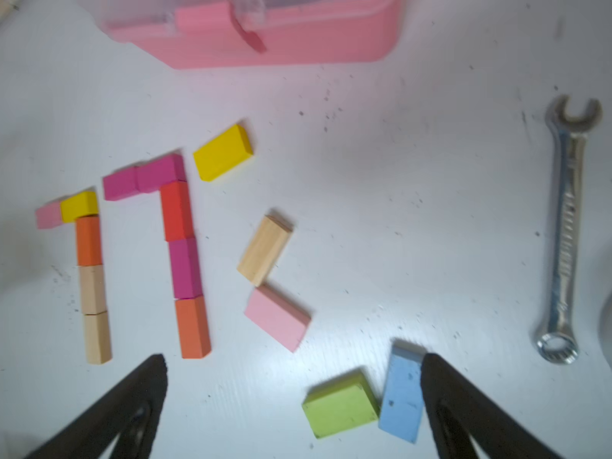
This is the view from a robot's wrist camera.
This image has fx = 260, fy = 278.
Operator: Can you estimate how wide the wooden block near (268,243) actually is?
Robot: 1.2 inches.
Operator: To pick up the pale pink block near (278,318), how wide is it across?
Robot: 1.3 inches.
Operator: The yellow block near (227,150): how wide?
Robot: 1.3 inches.
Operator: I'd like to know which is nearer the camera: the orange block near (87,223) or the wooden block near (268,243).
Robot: The wooden block.
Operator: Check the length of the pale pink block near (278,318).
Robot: 2.4 inches.
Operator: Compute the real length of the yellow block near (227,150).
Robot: 2.5 inches.
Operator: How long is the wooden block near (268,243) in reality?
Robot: 2.4 inches.
